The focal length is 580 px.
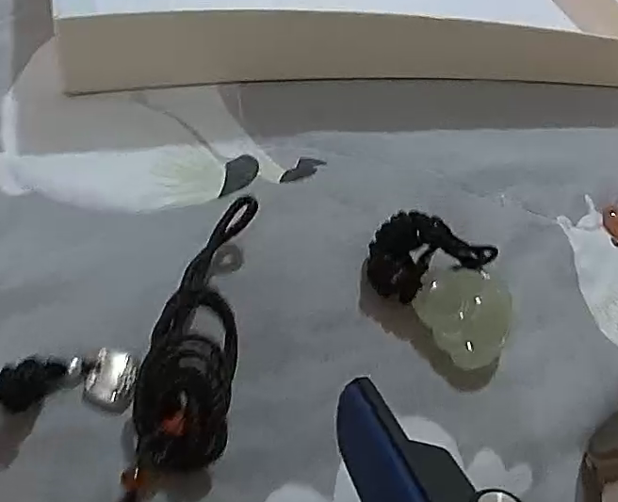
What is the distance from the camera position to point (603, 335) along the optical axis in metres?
0.192

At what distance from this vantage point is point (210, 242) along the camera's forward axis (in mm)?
161

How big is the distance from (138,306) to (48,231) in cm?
3.7

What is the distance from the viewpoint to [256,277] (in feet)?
0.553

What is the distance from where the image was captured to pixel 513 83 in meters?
0.269

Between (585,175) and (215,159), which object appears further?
(585,175)

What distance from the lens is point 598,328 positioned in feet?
0.635

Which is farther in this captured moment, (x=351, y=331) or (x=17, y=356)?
(x=351, y=331)

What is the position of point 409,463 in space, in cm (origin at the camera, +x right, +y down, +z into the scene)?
(1.8, 3.4, 9.1)

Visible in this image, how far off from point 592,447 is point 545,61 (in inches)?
7.17

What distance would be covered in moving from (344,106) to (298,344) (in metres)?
0.103

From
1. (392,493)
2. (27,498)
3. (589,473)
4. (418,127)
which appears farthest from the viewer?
(418,127)

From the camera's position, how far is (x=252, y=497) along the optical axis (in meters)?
0.133

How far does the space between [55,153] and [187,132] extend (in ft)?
0.149

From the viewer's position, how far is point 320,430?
14.8 centimetres

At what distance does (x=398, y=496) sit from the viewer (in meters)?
0.088

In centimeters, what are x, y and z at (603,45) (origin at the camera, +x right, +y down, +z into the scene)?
(16.1, -10.3, 26.6)

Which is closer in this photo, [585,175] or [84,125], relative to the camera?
[84,125]

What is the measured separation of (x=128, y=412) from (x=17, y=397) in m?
0.028

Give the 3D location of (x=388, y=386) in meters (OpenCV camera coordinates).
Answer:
(0.023, 0.037, 0.160)

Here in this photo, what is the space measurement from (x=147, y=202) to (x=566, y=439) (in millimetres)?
152

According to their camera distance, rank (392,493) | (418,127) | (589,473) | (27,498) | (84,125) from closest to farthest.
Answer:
(392,493), (27,498), (589,473), (84,125), (418,127)

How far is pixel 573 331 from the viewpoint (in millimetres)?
189
